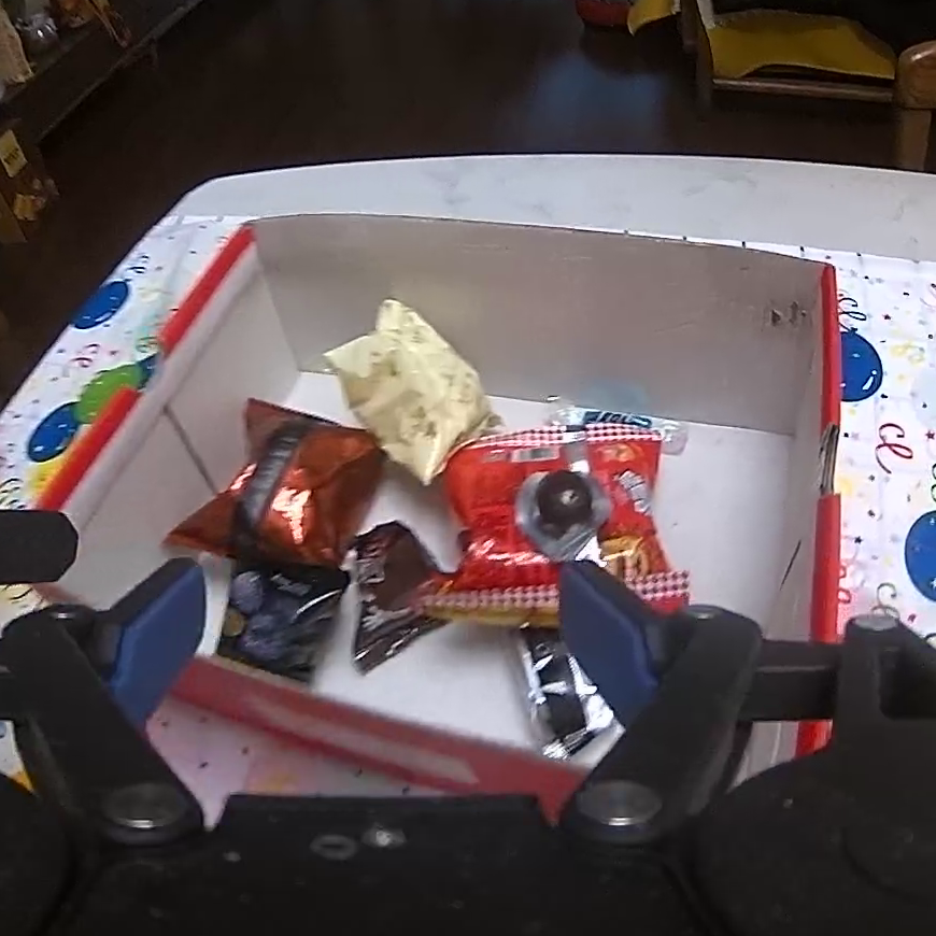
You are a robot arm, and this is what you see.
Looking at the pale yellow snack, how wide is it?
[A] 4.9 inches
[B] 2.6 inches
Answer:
B
